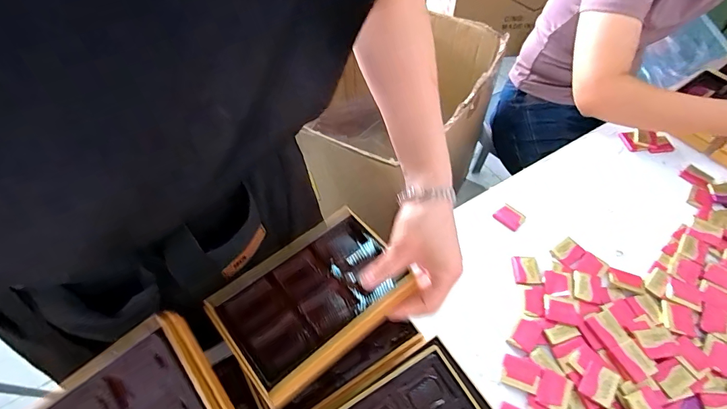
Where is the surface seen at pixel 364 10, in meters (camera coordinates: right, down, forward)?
(0.000, -0.090, 0.182)

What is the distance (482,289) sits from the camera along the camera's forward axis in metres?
0.516

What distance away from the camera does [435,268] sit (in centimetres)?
35.8

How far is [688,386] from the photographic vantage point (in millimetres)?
435

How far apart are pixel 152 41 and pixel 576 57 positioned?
2.316 feet

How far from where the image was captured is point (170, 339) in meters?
0.300

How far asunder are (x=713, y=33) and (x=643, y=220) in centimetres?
146.6

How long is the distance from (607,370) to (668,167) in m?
0.402

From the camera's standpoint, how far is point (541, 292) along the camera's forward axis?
50.2 cm

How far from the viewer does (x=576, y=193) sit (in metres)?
0.608

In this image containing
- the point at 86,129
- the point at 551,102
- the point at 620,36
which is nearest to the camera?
the point at 86,129

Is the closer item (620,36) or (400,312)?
(400,312)

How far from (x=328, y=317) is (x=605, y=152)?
570 millimetres

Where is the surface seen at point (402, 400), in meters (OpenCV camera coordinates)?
(0.036, 0.178, 0.357)

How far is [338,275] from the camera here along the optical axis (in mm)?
369

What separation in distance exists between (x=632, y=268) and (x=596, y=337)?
12.8 cm

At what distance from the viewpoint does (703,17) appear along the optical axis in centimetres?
154.9

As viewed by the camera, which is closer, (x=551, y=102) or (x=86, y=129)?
(x=86, y=129)

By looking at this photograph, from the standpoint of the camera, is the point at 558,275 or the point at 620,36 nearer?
the point at 558,275

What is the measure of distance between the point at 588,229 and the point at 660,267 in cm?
9.7

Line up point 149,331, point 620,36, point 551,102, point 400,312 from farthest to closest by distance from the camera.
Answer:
point 551,102, point 620,36, point 400,312, point 149,331

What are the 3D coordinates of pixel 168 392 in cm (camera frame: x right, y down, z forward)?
(-14.6, 14.0, 29.3)

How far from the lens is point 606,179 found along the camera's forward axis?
2.045 ft
